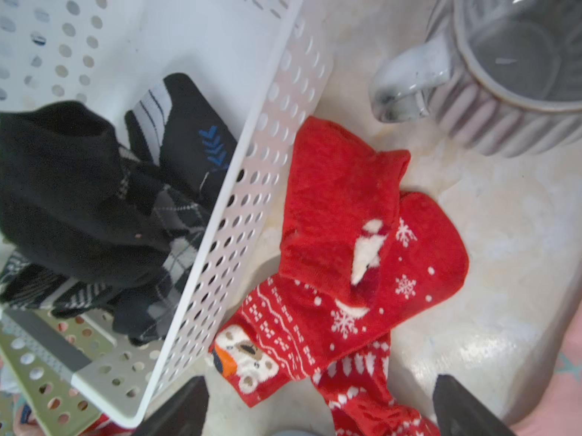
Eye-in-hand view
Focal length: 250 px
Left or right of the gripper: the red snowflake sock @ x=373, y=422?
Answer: Should be right.
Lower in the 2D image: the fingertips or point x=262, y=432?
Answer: Point x=262, y=432 is lower in the 2D image.
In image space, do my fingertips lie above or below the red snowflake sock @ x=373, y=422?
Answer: In the image, the fingertips are above the red snowflake sock @ x=373, y=422.
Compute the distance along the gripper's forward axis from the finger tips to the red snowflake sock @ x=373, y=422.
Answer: 4.8 centimetres along the approach axis.
